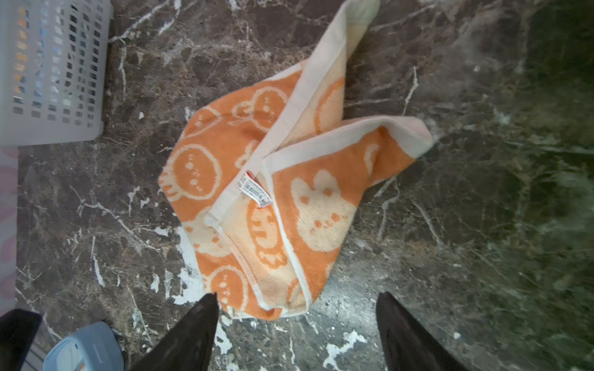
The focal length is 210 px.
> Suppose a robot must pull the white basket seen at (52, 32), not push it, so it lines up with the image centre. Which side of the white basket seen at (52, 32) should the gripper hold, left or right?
Right.
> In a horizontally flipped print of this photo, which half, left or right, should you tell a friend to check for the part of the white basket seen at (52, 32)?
Right.
